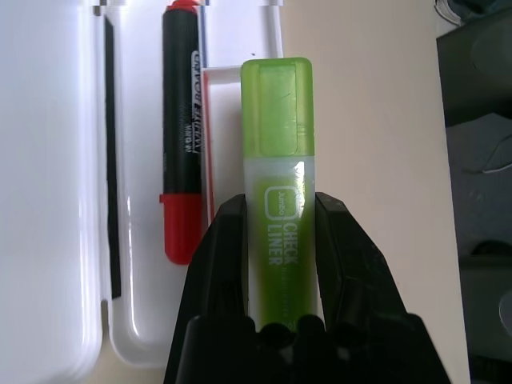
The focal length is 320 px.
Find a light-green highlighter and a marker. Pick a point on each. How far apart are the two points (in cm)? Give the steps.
Light-green highlighter: pixel (279, 160), depth ≈ 10.7 cm
Marker: pixel (182, 144), depth ≈ 14.6 cm
Gap across the image ≈ 4.3 cm
Depth gap = 14.6 − 10.7 = 3.9 cm
Distance = √(gap across the image² + depth gap²) = √(4.3² + 3.9²) = 5.8 cm
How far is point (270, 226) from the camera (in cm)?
10.9
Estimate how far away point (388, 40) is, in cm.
17.0
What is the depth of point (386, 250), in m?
0.160
